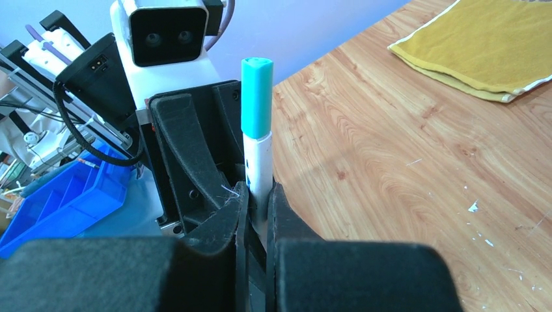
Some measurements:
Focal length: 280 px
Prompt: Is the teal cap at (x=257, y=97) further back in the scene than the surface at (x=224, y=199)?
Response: No.

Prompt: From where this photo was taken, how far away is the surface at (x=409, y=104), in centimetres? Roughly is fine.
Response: 46

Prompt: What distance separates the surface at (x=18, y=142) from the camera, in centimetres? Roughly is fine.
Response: 120

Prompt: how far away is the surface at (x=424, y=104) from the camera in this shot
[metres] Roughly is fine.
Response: 0.44

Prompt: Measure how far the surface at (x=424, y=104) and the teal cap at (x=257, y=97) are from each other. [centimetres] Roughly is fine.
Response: 42

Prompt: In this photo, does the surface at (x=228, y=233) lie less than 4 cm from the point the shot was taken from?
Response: No.

